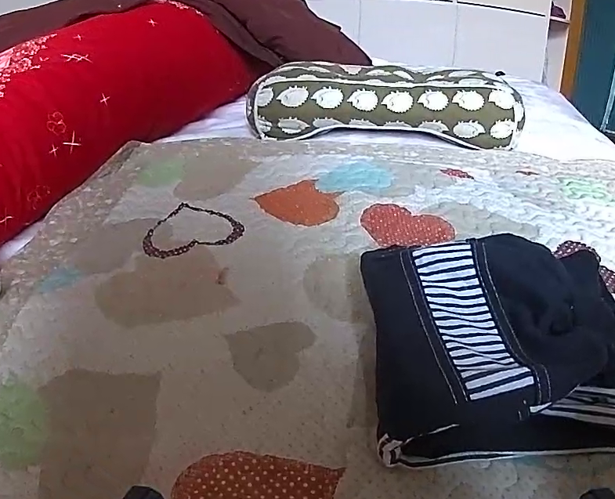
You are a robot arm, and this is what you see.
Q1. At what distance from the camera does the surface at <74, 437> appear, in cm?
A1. 26.0

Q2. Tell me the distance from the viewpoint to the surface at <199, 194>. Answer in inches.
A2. 22.3

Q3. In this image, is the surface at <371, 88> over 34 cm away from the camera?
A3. yes

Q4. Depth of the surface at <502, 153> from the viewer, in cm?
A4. 66.6

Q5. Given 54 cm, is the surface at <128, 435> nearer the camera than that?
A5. yes

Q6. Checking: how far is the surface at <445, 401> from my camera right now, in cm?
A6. 21.3

